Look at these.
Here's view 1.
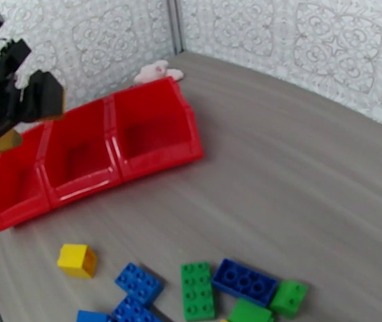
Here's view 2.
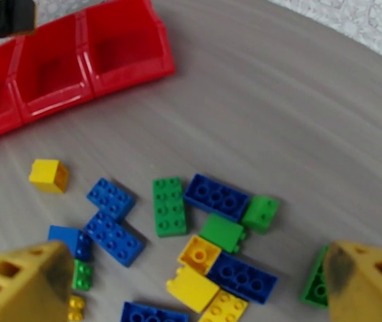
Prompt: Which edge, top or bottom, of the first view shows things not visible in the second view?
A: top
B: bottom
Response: A

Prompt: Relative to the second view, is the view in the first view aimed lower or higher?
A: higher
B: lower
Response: A

